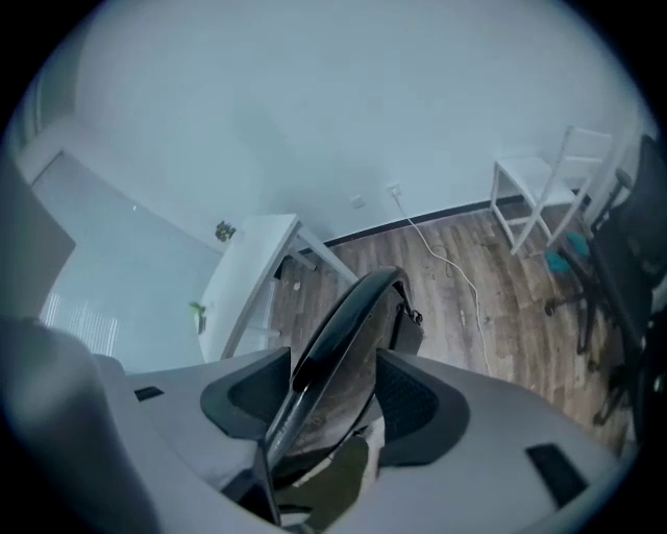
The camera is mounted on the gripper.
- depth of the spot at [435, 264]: 96.8 centimetres
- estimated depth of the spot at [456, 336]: 74.5 centimetres
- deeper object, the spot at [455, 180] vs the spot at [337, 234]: the spot at [337, 234]
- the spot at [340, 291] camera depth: 127.3 centimetres
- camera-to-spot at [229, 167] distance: 78.2 centimetres
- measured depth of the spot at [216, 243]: 115.0 centimetres
